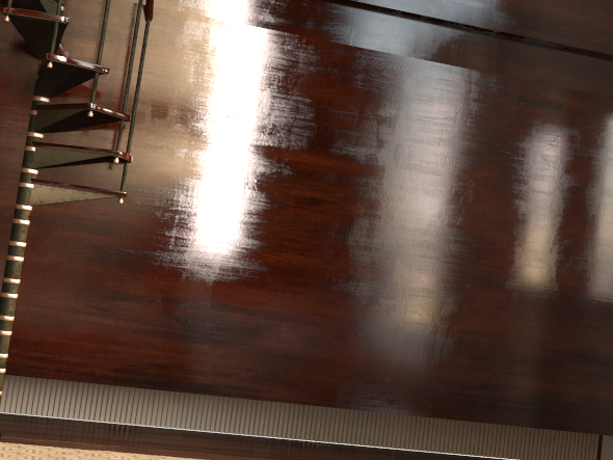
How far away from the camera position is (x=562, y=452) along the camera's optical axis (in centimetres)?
552

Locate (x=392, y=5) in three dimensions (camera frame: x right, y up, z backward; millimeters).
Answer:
(495, 1296, -5269)

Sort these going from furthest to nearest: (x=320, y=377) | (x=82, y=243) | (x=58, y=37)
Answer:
(x=320, y=377), (x=82, y=243), (x=58, y=37)

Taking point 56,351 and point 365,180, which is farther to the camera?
point 365,180

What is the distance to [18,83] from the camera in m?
4.15

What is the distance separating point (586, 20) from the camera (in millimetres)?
5603

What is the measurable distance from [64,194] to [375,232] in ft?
4.98

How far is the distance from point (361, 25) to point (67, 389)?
2590 mm

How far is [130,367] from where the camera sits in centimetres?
429

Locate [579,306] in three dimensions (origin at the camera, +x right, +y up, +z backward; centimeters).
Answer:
(143, -40, -490)

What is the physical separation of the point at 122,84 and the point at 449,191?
1724mm

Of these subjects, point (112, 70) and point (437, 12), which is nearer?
point (112, 70)

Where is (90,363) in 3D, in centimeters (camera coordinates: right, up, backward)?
(-99, -61, -424)

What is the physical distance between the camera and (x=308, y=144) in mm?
4520

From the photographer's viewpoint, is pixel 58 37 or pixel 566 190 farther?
pixel 566 190

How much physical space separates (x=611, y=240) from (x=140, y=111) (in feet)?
8.42

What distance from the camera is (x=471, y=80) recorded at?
475 centimetres

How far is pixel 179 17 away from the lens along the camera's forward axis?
435cm

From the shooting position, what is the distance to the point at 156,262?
4.32 m

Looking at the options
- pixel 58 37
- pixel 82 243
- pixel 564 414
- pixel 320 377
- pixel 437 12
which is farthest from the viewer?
pixel 437 12

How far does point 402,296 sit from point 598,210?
120 centimetres

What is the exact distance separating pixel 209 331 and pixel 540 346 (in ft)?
5.71

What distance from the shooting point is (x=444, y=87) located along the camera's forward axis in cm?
471
